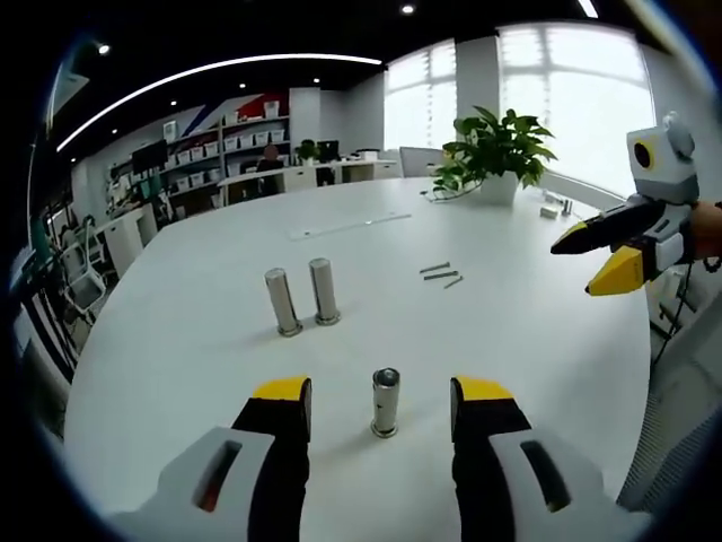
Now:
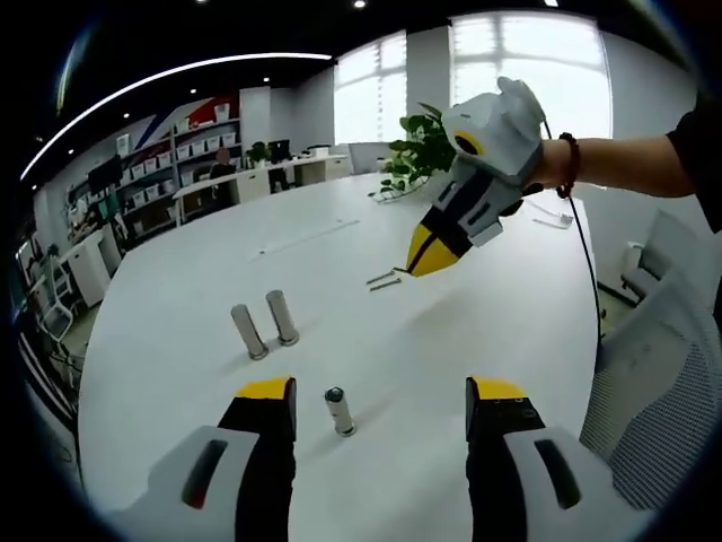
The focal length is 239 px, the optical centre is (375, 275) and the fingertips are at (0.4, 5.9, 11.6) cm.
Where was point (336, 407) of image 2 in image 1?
[386, 393]
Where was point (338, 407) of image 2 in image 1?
[388, 395]
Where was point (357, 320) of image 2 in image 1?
[407, 306]
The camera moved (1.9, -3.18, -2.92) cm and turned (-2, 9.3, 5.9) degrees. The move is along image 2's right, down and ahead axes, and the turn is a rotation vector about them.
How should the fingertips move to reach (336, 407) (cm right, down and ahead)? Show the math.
Match in image 1: (386, 393)
Lens distortion: too large to triangulate
Estimated depth ~ 13.9 cm
Right of the camera ~ -2.6 cm
Down from the camera ~ 8.7 cm
From the fingertips = (right, down, depth) - fingertips = (-2.6, 8.7, 13.9) - (0.4, 5.9, 11.6) = (-3.0, 2.8, 2.3) cm
Between the fingers? no
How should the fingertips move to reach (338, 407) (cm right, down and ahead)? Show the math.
Match in image 1: (388, 395)
Lens distortion: too large to triangulate
Estimated depth ~ 14.0 cm
Right of the camera ~ -2.4 cm
Down from the camera ~ 8.8 cm
From the fingertips = (right, down, depth) - fingertips = (-2.4, 8.8, 14.0) - (0.4, 5.9, 11.6) = (-2.8, 2.9, 2.4) cm
Between the fingers? no
